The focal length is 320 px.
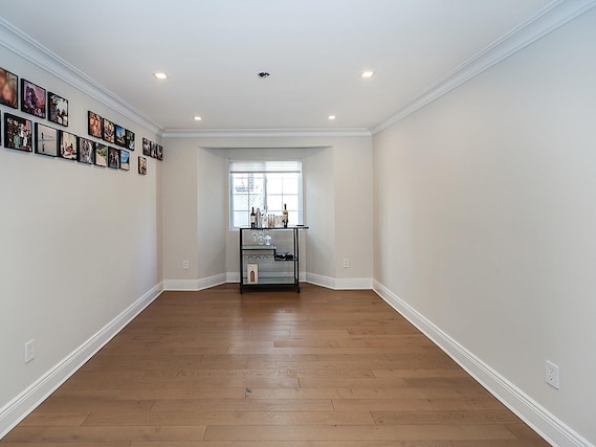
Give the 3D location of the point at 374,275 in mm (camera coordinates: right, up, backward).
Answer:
(1132, -781, -4829)

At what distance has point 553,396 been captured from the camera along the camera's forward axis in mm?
1822

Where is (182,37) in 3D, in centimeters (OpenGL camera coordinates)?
(-74, 119, -203)

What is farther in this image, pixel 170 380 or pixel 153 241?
pixel 153 241

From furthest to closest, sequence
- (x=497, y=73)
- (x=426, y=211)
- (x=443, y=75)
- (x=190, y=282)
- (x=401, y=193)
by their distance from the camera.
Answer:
(x=190, y=282), (x=401, y=193), (x=426, y=211), (x=443, y=75), (x=497, y=73)

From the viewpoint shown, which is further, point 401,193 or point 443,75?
point 401,193

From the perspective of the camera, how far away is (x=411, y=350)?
290 centimetres

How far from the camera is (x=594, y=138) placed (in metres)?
1.60

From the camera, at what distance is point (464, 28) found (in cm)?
200

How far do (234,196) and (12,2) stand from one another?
3.84 meters

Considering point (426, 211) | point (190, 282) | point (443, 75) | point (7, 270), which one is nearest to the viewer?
point (7, 270)

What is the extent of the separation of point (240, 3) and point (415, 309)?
10.4 ft

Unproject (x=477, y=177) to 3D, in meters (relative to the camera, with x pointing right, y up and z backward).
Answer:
(1.33, 0.34, -2.44)

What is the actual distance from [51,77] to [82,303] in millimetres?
1758

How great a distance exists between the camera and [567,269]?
1739 mm

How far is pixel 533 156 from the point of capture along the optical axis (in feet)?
6.35

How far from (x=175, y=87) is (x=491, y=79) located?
101 inches

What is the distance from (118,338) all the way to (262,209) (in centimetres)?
291

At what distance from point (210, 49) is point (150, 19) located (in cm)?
44

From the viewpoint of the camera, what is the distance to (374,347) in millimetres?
2951

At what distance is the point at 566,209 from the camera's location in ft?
5.69

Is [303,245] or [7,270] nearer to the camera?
[7,270]

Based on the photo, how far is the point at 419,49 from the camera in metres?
2.28
